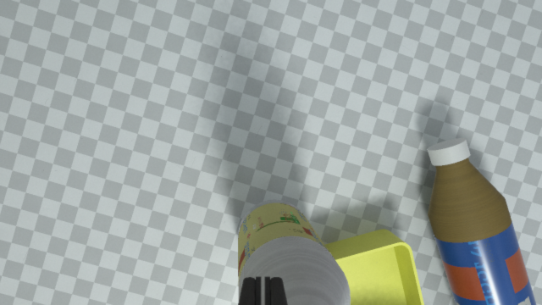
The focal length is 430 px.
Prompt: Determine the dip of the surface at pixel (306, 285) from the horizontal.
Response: 65°.

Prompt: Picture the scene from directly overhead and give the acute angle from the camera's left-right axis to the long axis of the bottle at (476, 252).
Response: 71°.

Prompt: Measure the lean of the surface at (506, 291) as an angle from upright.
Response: 87°.

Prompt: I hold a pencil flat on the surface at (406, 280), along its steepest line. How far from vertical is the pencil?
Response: 0°.

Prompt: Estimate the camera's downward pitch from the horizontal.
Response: 84°.

